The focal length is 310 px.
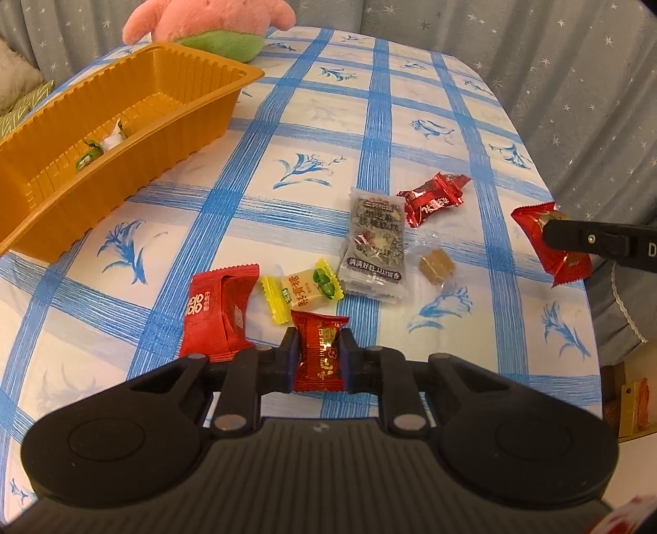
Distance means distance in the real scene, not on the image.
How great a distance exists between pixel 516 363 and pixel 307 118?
30.0 centimetres

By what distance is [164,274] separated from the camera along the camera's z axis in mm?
192

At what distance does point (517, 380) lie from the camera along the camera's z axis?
6.65 inches

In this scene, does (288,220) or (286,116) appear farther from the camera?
(286,116)

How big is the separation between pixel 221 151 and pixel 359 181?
0.13 m

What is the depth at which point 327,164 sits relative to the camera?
10.47 inches

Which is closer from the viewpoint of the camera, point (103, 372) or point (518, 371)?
point (103, 372)

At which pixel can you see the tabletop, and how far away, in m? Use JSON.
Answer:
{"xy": [312, 136], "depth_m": 0.287}

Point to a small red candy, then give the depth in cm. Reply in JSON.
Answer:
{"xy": [320, 349], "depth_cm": 14.7}

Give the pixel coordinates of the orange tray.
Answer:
(123, 136)

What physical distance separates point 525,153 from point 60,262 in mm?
526

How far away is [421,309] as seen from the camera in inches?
7.71

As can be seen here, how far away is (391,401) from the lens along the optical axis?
2.71 inches

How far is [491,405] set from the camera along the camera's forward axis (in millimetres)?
60

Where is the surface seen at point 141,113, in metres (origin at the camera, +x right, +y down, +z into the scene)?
(-0.216, -0.177, 0.293)

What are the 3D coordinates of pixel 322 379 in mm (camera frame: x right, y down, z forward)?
(1, 57, 139)

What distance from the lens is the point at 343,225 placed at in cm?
23.0

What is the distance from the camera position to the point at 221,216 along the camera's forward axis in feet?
0.73

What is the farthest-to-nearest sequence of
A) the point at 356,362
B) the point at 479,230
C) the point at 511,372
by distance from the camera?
1. the point at 479,230
2. the point at 511,372
3. the point at 356,362

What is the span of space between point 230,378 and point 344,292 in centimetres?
12.0
